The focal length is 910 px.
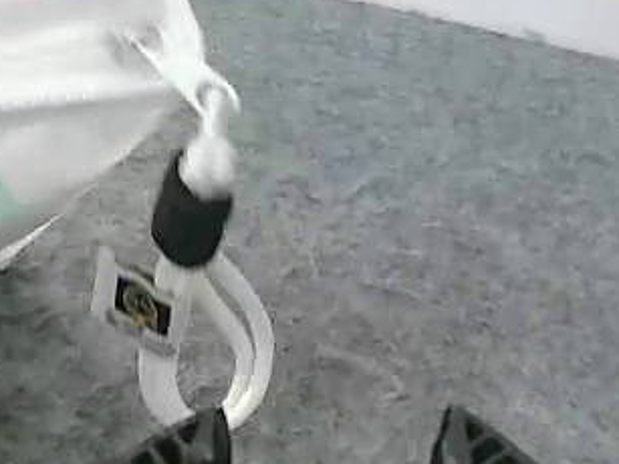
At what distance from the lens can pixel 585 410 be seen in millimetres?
341

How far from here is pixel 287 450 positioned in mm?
318

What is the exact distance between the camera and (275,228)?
0.407m

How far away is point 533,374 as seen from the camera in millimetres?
351

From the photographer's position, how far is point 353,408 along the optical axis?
334 millimetres

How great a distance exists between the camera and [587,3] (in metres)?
0.577

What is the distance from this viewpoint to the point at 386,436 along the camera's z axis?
1.068ft

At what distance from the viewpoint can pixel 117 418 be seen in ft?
1.061

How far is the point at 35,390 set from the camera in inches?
13.06
